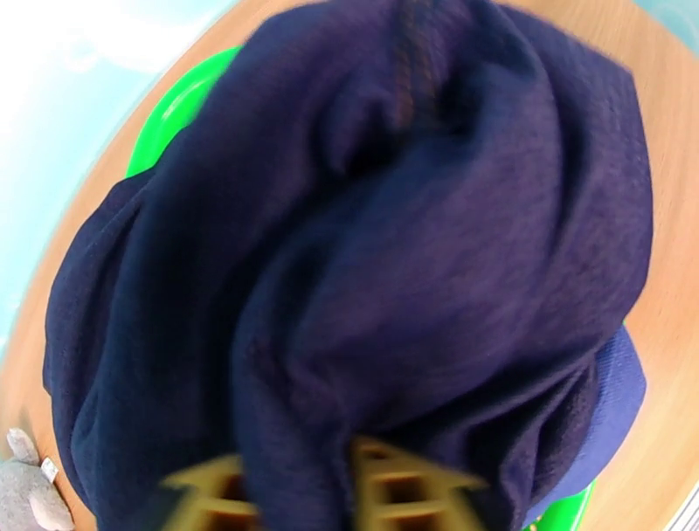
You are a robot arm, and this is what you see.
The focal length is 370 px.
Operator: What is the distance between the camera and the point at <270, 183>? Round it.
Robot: 3 in
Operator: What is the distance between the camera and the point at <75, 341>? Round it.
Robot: 5 in
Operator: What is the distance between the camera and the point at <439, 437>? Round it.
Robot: 3 in
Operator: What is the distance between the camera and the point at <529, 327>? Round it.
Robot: 3 in
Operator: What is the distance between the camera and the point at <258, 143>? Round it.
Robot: 3 in
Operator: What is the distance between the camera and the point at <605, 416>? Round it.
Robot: 3 in
